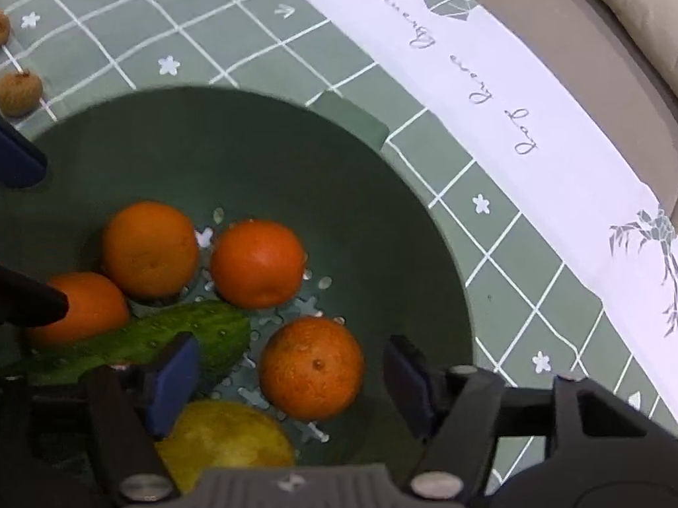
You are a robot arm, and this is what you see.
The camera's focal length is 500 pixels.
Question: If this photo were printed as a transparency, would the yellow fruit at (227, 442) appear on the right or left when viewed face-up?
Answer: left

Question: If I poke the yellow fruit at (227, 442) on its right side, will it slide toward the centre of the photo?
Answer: no

